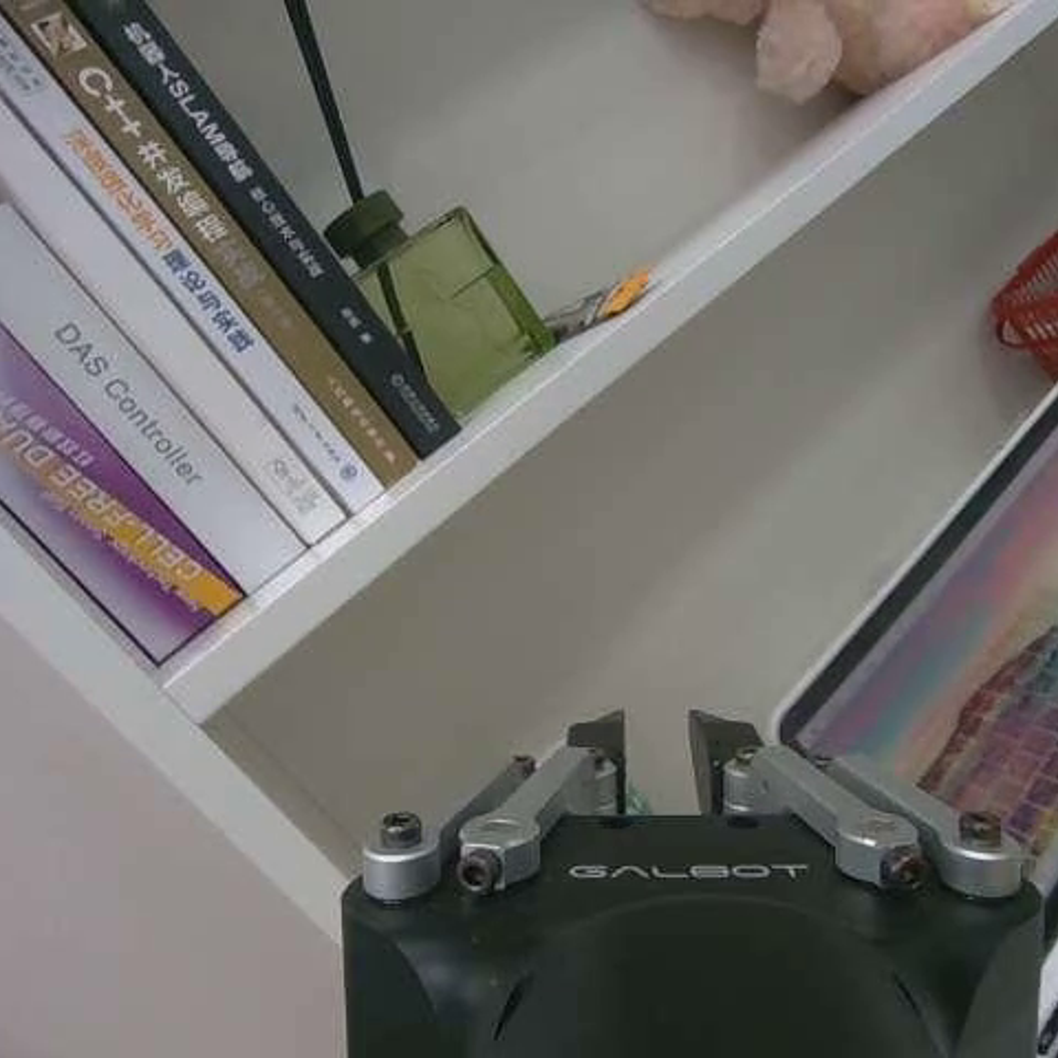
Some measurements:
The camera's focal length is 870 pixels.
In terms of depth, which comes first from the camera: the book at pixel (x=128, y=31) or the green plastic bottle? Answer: The book.
